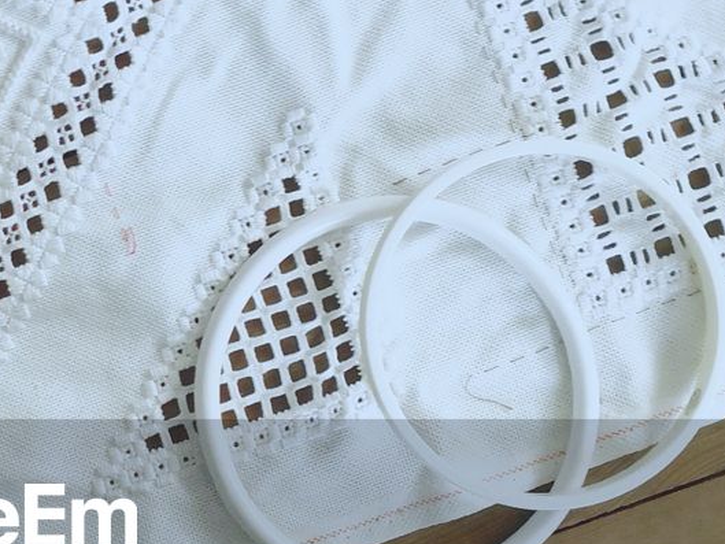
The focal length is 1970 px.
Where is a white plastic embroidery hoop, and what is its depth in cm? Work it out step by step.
Location: (289, 540)
Edge pixels: (198, 432), (598, 376)
Apparent span = sqrt((598 - 198)^2 + (432 - 376)^2) = 404 px
Real span: about 16.8 cm
Distance from the camera = focal length * real span / apparent span = 1970 * 16.8 / 404 = 81.9 cm
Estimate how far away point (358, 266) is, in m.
0.827
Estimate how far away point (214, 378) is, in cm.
82.3
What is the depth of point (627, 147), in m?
0.827
